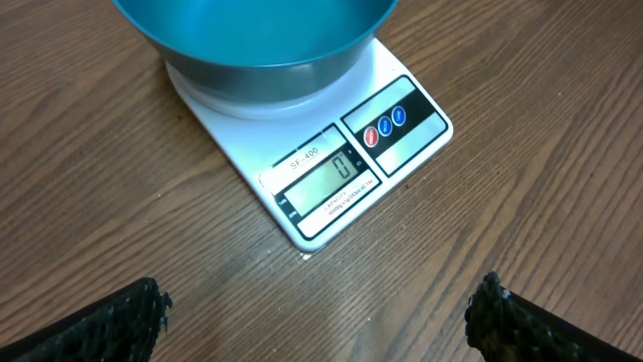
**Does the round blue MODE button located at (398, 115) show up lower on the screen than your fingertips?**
no

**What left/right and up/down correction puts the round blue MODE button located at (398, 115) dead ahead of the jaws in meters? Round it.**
right: 0.06, up: 0.01

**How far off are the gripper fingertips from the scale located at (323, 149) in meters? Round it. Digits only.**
0.15

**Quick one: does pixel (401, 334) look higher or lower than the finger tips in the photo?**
lower

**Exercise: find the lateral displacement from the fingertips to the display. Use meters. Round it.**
right: 0.01

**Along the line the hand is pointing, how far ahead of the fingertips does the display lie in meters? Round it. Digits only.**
0.14

